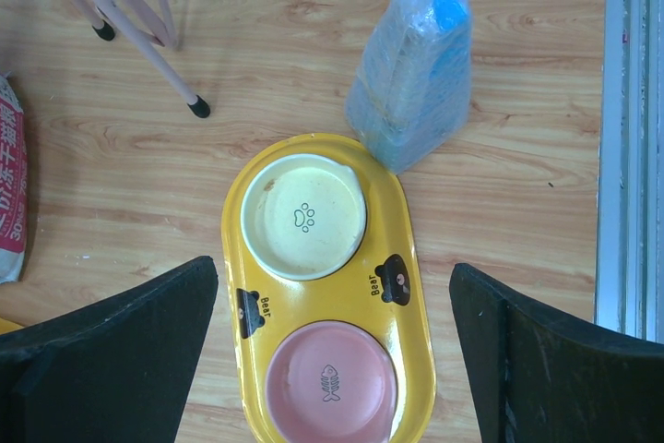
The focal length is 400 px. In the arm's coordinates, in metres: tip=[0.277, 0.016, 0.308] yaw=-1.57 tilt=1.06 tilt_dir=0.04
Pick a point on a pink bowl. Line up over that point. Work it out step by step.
Pink bowl: at (330, 389)
Going straight down, the gripper lands at: (363, 282)
Gap right in the picture ≈ -0.036 m
Gap up in the picture ≈ -0.109 m
Picture right, in the arm's axes = (cos(yaw), sin(yaw)) = (cos(-1.57), sin(-1.57)) = (0.001, -1.000)
Picture up, in the arm's axes = (-sin(yaw), cos(yaw)) = (1.000, 0.001)
Move = gap right × picture right + gap up × picture up = -0.036 × (0.001, -1.000) + (-0.109) × (1.000, 0.001) = (-0.109, 0.036) m
Target = tip + move = (0.277, 0.016) + (-0.109, 0.036) = (0.168, 0.052) m
Distance to move = √((-0.109)² + 0.036²) = 0.115 m
Lined up before the move (within 0.02 m)? 0.115 ≥ 0.02, so no
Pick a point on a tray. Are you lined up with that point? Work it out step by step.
Tray: at (277, 304)
Going straight down, the gripper lands at: (363, 282)
Gap right in the picture ≈ -0.087 m
Gap up in the picture ≈ -0.021 m
Picture right, in the arm's axes = (cos(yaw), sin(yaw)) = (cos(-1.57), sin(-1.57)) = (0.001, -1.000)
Picture up, in the arm's axes = (-sin(yaw), cos(yaw)) = (1.000, 0.001)
Move = gap right × picture right + gap up × picture up = -0.087 × (0.001, -1.000) + (-0.021) × (1.000, 0.001) = (-0.021, 0.087) m
Target = tip + move = (0.277, 0.016) + (-0.021, 0.087) = (0.256, 0.103) m
Distance to move = √((-0.021)² + 0.087²) = 0.089 m
Lined up (within 0.02 m)? 0.089 ≥ 0.02, so no
